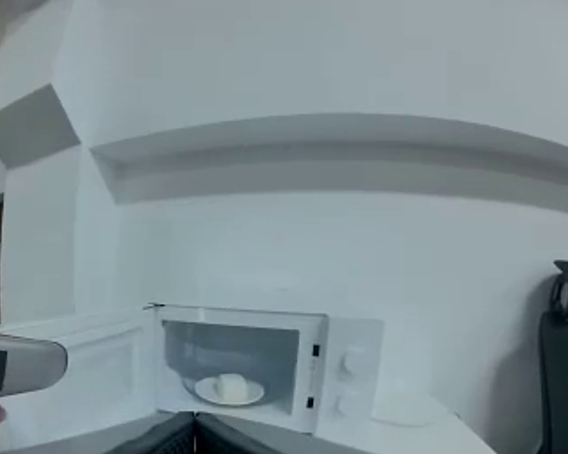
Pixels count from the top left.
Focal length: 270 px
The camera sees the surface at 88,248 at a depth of 0.65 m.
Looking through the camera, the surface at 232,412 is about 0.44 m away.
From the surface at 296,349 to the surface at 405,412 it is 0.37 m.
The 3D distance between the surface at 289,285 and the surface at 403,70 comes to 0.66 m.
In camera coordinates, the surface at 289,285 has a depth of 0.76 m.
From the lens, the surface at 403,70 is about 0.70 m away.
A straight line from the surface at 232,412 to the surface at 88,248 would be 0.61 m long.
